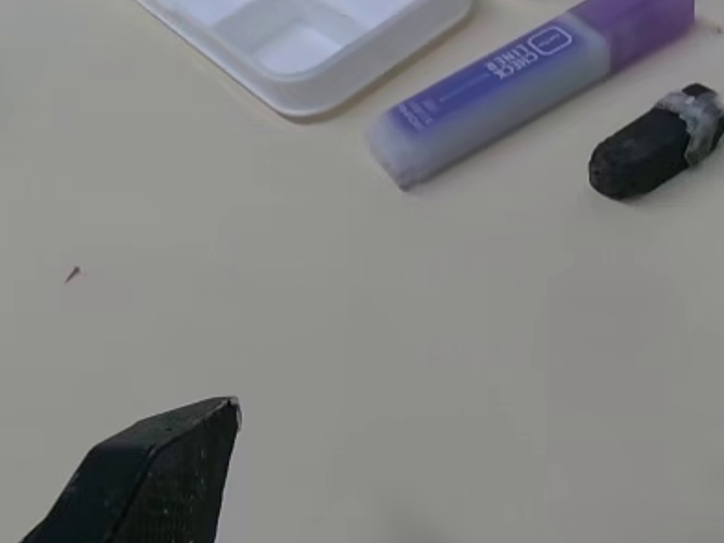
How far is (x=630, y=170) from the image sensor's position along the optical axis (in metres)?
0.197

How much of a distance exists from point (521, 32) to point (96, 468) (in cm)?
24.2

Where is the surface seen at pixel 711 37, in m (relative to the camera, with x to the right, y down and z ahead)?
(0.118, -0.079, 0.244)

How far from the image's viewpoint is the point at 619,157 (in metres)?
0.197

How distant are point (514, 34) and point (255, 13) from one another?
0.115m

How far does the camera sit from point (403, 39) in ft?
0.897

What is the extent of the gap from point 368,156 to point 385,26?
0.051 metres

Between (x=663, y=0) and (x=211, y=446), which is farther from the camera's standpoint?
(x=663, y=0)

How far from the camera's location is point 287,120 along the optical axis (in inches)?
10.77

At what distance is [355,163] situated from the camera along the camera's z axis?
250 mm

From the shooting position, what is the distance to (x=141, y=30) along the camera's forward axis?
342 mm

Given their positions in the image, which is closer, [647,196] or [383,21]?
[647,196]

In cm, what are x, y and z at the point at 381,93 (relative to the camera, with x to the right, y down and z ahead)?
(0.8, -6.4, 27.0)

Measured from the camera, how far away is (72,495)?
68 millimetres

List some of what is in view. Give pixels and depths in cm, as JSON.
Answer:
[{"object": "purple marker", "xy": [532, 69], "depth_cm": 23.0}]

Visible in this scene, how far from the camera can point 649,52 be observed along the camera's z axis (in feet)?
0.792

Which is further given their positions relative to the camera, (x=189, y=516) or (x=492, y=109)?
(x=492, y=109)

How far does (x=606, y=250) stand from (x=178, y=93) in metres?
0.186
